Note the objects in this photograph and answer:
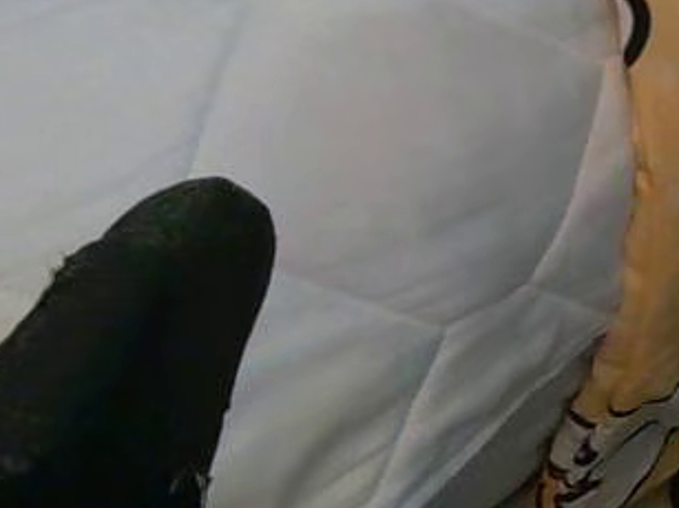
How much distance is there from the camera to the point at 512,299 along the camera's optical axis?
0.939 feet

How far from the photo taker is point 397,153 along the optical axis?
0.268 metres

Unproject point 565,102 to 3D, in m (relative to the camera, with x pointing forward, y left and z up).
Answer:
(0.277, -0.071, 0.048)

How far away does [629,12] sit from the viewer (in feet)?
0.913

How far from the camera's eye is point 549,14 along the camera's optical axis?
27.8 cm

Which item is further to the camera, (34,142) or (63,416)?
(34,142)

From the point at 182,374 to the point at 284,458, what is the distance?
0.201 m

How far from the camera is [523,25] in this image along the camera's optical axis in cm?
27.6

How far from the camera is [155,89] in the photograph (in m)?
0.275

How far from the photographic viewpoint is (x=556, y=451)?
43.9cm

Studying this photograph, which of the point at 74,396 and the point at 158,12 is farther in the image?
the point at 158,12

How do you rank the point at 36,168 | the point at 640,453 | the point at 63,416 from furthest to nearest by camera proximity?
the point at 640,453 → the point at 36,168 → the point at 63,416

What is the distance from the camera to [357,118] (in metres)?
0.269

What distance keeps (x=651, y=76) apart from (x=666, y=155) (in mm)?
26

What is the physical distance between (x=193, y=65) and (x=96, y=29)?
3.4cm

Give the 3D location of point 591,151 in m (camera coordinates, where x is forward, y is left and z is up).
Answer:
(0.280, -0.081, 0.033)

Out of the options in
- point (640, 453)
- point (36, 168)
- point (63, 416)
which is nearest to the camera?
point (63, 416)

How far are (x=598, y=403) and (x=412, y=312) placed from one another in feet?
0.474

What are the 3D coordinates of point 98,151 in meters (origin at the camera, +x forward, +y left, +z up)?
(0.269, 0.068, 0.030)

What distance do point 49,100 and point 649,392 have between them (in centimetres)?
25.1

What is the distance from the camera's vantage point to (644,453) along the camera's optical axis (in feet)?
1.605
